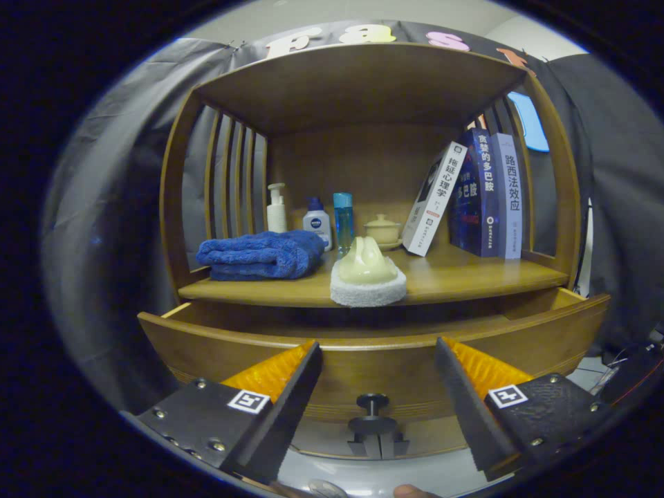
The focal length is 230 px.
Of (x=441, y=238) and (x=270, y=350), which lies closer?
(x=270, y=350)

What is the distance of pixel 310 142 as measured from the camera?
0.54m

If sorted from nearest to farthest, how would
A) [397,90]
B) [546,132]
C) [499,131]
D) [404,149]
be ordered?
[546,132]
[499,131]
[397,90]
[404,149]

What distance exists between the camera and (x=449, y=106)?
349mm

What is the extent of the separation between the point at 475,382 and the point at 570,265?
0.25 meters

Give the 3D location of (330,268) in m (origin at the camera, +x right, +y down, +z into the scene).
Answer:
(-0.002, 0.034, 0.352)

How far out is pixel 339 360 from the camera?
140mm

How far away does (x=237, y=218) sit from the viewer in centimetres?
44.2

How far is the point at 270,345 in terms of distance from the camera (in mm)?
150

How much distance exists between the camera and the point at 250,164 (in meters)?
0.48

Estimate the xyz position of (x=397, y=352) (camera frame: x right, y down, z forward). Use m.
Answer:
(0.041, 0.080, 0.132)

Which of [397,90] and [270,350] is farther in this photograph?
[397,90]

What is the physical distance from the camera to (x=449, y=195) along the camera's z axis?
1.117 feet

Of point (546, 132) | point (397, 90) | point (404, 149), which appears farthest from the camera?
point (404, 149)

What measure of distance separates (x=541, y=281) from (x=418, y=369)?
20.1cm

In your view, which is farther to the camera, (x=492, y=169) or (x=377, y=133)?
(x=377, y=133)

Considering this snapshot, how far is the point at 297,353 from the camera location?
0.408 ft

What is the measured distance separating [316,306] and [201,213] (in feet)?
2.09

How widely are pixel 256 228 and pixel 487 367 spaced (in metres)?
0.52

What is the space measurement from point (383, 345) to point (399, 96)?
1.595 feet

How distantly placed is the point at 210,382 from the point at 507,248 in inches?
16.14

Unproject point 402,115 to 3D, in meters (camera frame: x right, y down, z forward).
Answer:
(0.145, -0.370, 0.431)

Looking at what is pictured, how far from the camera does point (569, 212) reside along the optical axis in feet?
0.51
